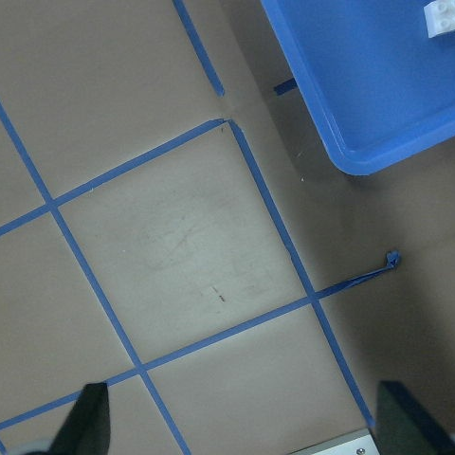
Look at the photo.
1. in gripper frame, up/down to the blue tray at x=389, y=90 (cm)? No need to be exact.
up by 18
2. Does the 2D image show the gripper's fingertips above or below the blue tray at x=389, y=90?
below
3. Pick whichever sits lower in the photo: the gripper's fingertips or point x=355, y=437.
point x=355, y=437
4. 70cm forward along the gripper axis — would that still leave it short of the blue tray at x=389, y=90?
no
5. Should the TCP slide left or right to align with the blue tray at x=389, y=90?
right
